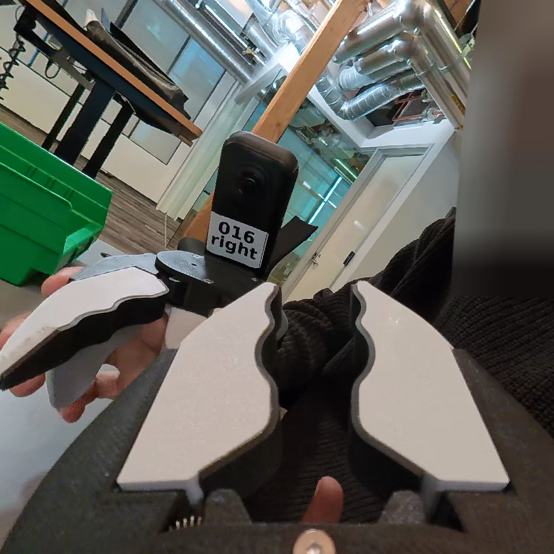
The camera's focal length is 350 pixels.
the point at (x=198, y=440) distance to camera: 2.7 in
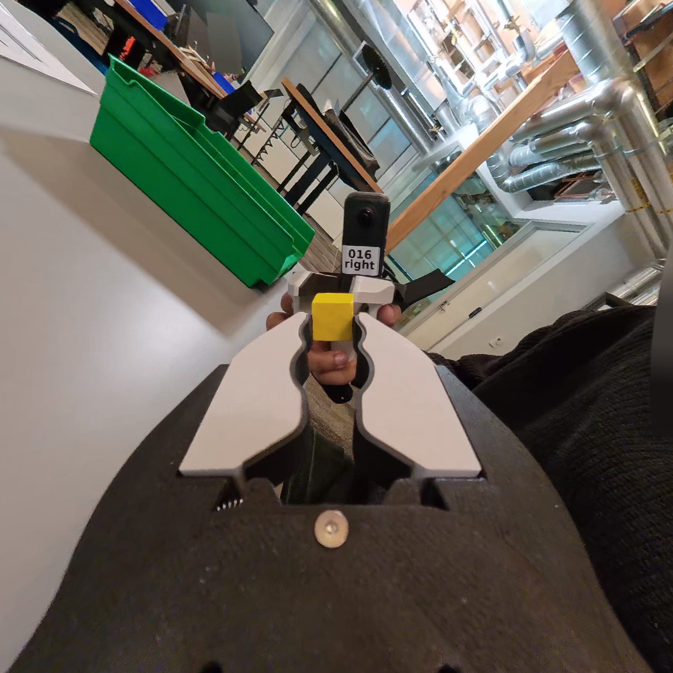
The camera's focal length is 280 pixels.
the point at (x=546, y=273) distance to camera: 109.3 in
